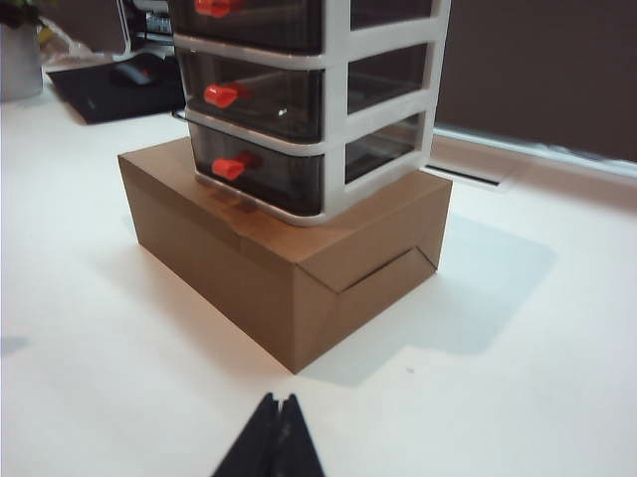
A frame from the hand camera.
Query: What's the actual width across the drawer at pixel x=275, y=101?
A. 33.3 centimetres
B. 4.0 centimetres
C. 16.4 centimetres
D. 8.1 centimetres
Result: B
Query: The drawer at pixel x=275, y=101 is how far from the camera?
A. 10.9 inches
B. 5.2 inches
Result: A
